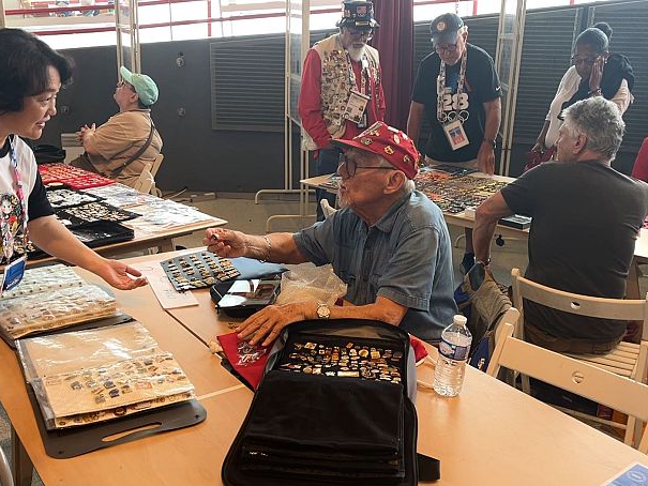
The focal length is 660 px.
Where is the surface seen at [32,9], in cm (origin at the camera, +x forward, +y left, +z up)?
(615, 273, 219)

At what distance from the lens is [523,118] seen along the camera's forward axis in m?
5.87

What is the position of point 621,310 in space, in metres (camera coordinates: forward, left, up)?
(2.14, -0.98, -0.22)

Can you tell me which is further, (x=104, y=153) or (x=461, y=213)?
(x=104, y=153)

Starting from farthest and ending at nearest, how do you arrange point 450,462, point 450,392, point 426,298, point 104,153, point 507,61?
point 507,61 > point 104,153 > point 426,298 > point 450,392 > point 450,462

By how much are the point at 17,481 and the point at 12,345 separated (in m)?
0.53

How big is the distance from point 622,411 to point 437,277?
0.67 metres

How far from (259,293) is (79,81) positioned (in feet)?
16.3

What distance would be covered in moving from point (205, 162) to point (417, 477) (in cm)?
571

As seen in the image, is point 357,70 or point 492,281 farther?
point 357,70

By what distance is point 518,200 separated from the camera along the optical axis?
2653mm

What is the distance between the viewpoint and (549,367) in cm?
167

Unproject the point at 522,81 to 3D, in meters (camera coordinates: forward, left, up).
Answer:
(5.83, -1.77, 1.44)

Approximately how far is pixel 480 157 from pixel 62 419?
3546 millimetres

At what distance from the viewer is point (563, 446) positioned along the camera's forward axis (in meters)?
1.34

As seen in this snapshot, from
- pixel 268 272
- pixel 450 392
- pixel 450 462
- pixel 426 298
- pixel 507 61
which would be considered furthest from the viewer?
pixel 507 61

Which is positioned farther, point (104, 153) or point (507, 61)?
point (507, 61)

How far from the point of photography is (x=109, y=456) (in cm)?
124

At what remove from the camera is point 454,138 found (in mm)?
4278

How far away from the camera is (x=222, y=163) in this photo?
6571mm

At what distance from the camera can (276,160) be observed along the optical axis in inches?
257

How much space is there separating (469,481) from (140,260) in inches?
60.3

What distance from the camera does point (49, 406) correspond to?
1322 millimetres
